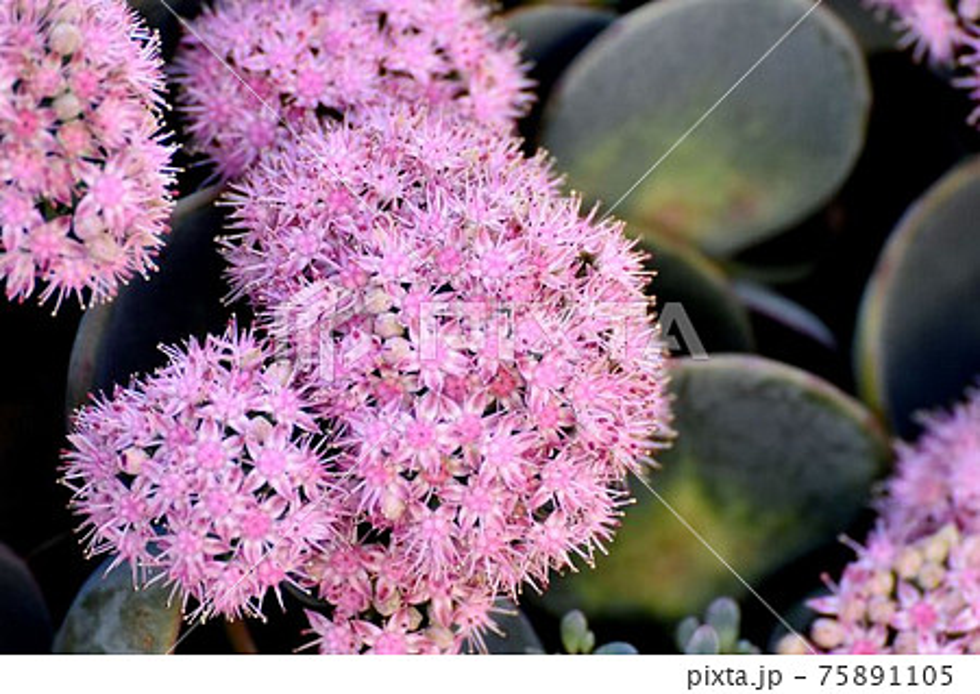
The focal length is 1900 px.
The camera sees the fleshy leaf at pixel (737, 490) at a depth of 22.9 centimetres.
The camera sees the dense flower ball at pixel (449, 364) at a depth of 18.9 centimetres.
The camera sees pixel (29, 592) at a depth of 21.5 centimetres.
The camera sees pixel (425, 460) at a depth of 18.8 centimetres.
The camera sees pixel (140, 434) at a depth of 19.0 centimetres.
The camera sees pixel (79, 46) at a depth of 18.7 centimetres.
